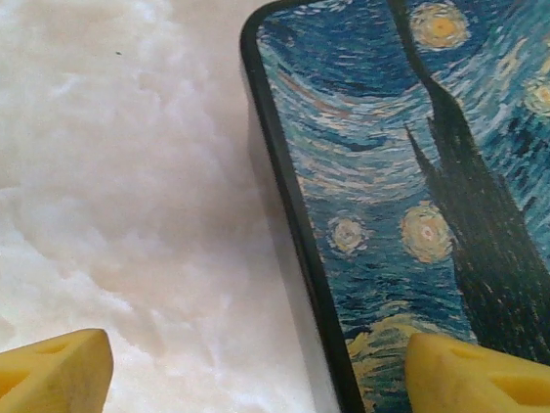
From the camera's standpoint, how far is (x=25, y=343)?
0.169 metres

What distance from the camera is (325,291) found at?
0.100m

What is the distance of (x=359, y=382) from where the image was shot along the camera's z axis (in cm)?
9.5

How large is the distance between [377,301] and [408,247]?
0.055 ft

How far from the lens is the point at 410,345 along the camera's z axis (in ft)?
0.305

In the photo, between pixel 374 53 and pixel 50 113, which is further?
pixel 50 113

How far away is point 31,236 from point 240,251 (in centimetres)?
10.2

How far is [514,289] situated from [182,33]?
0.633 feet

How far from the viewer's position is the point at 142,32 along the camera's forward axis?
206 millimetres

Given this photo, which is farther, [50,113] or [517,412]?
[50,113]

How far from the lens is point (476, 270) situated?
103 millimetres

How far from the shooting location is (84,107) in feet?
0.640

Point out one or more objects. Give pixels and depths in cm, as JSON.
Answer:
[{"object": "starry-night tin", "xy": [437, 168], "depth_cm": 10.9}]

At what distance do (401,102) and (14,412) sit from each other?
0.114 m

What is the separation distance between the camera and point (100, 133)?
0.632 ft

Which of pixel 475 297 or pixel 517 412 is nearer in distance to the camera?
pixel 517 412

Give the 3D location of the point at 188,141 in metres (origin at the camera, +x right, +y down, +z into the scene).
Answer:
(-0.045, -0.033, 0.195)

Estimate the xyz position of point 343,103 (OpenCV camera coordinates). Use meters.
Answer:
(0.020, -0.030, 0.112)
